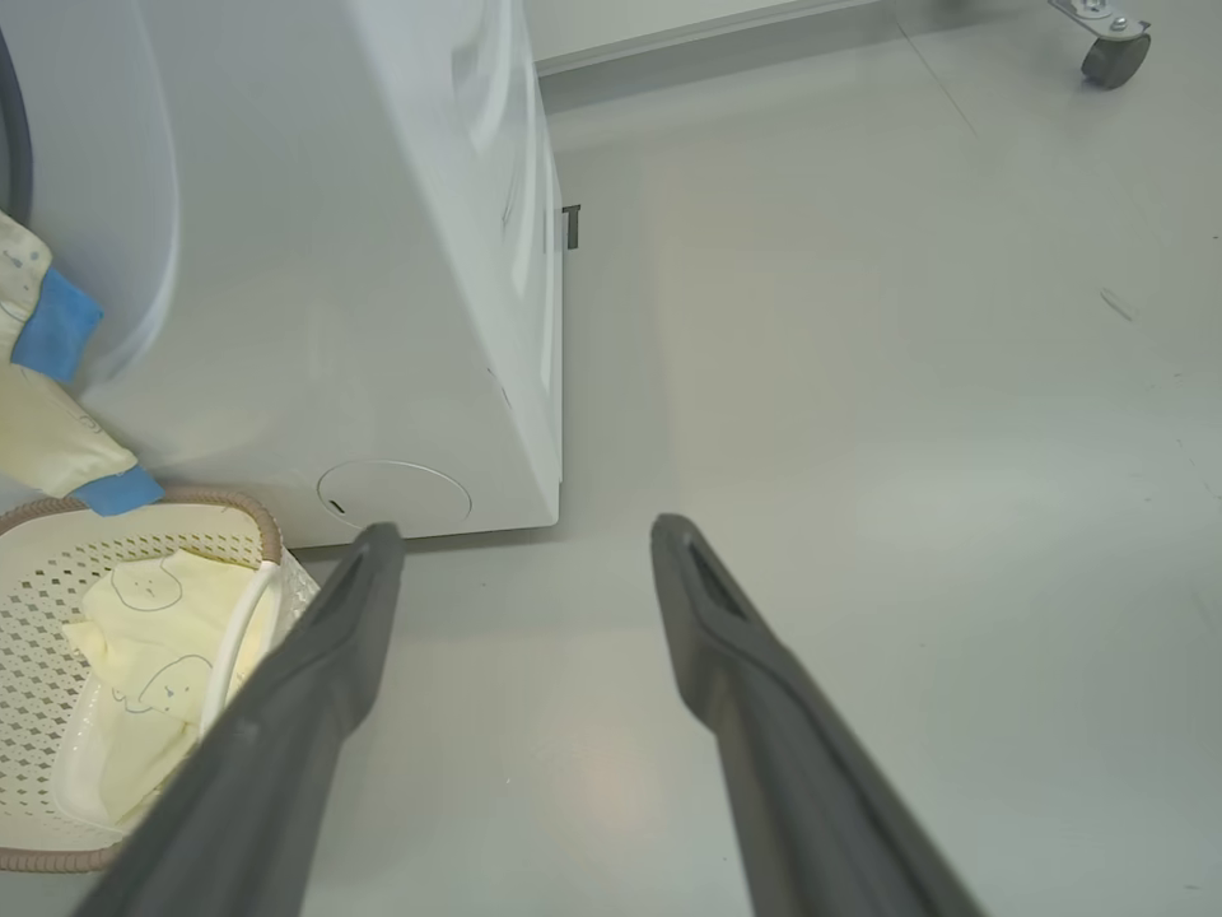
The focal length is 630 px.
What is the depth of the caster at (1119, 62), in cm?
64.0
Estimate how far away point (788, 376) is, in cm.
56.9
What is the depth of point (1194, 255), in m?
0.537
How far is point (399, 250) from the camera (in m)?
0.290
